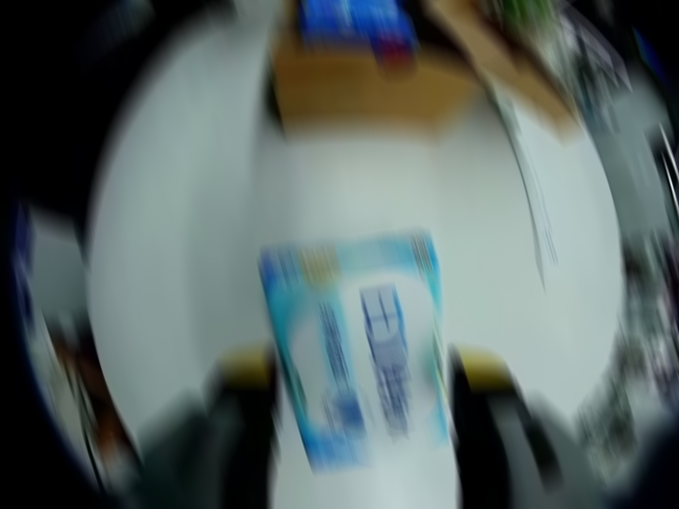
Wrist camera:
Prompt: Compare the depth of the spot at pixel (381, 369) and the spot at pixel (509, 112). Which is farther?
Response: The spot at pixel (509, 112)

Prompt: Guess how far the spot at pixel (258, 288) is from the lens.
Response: About 15.8 centimeters

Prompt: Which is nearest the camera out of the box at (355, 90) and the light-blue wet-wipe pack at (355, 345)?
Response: The light-blue wet-wipe pack

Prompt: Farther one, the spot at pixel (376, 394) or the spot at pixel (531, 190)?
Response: The spot at pixel (531, 190)

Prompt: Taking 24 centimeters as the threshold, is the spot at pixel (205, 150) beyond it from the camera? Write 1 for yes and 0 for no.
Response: 0

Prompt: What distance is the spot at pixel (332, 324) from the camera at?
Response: About 9.8 centimeters

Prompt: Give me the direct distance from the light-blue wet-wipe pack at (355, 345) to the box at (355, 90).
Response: About 16.3 centimeters

